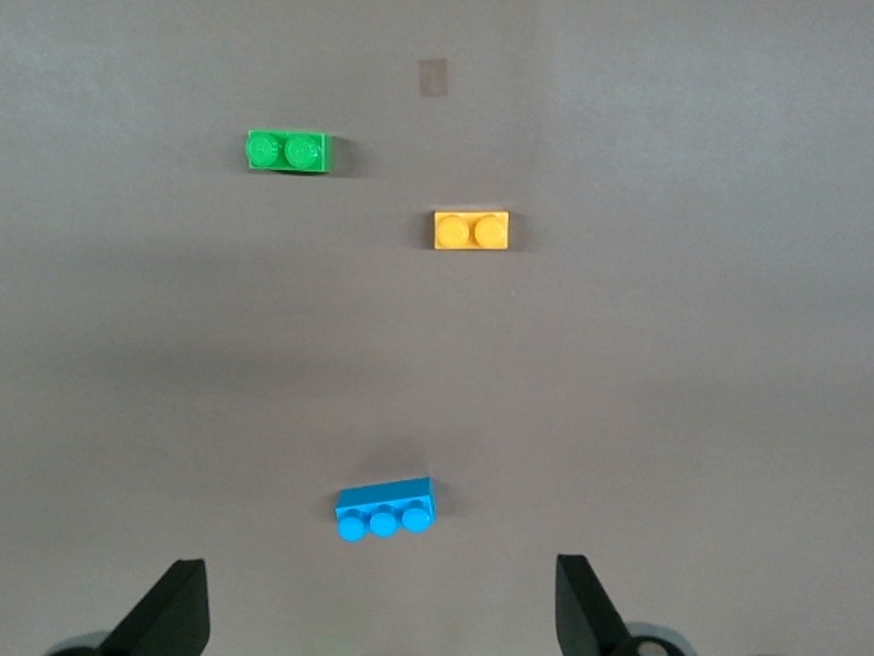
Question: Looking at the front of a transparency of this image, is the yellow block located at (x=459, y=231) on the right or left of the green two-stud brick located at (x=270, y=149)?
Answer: right

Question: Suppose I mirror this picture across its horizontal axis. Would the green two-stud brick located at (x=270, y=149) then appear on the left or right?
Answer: left

